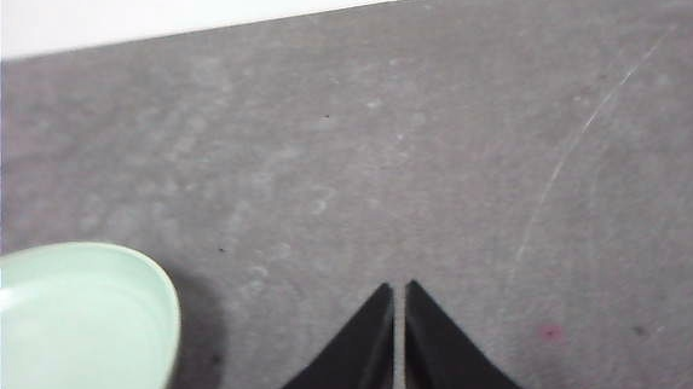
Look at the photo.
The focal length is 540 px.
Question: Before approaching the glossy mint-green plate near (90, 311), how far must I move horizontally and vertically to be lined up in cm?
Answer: 17.1 cm left, then 11.2 cm down

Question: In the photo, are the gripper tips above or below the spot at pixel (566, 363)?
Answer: above

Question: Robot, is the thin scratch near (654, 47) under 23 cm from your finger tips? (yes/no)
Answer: no

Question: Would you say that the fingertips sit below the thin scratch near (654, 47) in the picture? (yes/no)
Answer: yes

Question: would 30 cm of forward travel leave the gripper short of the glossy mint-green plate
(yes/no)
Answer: no

